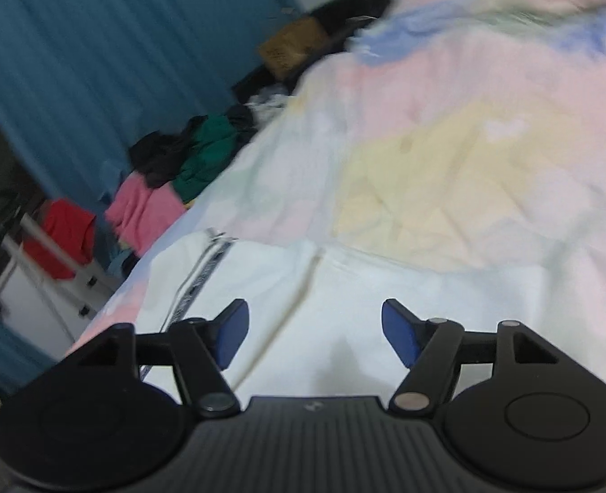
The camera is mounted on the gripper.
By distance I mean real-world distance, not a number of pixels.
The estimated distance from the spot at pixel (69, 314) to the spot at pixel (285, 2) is 214.7 cm.
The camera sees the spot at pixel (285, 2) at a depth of 157.9 cm.
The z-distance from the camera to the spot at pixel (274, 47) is 140.3 cm.
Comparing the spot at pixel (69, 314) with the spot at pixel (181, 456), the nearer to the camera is the spot at pixel (181, 456).
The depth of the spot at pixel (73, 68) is 114.4 cm.
